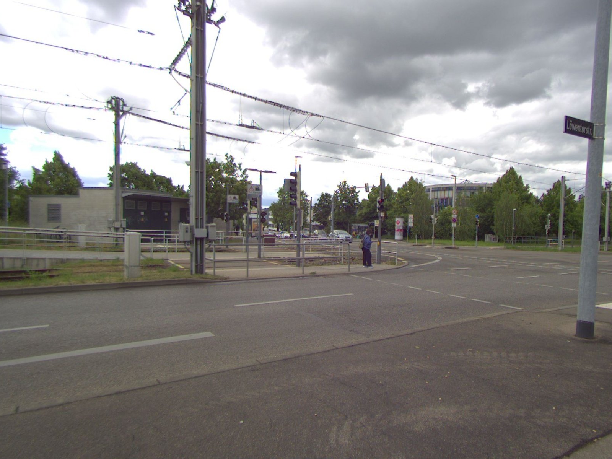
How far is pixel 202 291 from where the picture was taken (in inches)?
340

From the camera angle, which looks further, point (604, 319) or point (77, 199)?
point (77, 199)

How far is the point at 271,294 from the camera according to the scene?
831 cm

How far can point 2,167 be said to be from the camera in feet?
86.3

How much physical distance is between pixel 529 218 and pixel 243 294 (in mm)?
66908

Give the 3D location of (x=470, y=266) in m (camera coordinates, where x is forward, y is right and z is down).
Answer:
(15.75, 6.97, 1.50)

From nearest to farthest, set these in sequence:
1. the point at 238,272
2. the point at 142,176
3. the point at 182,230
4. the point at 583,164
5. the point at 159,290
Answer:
the point at 583,164
the point at 159,290
the point at 182,230
the point at 238,272
the point at 142,176

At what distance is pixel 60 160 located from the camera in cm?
4233

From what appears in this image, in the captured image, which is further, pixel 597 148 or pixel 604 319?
pixel 604 319

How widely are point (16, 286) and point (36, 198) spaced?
84.3 ft

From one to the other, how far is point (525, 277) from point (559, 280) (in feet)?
3.07

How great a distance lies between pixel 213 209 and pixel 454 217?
1499 inches

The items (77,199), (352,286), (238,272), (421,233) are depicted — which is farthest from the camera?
(421,233)

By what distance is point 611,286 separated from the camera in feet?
34.3

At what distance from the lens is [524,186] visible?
6463 centimetres

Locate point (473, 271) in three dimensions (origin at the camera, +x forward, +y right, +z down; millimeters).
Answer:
(13943, 6305, 1495)

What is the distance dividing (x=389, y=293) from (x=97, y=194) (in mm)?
25671

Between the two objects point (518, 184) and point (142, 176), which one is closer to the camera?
point (142, 176)

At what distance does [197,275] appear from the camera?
10421mm

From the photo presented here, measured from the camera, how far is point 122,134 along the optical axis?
2015 centimetres

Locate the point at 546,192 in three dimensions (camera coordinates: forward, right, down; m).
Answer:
(66.65, 43.29, -6.48)

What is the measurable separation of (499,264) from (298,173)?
9.90 meters

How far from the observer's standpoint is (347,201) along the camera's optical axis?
75023 mm
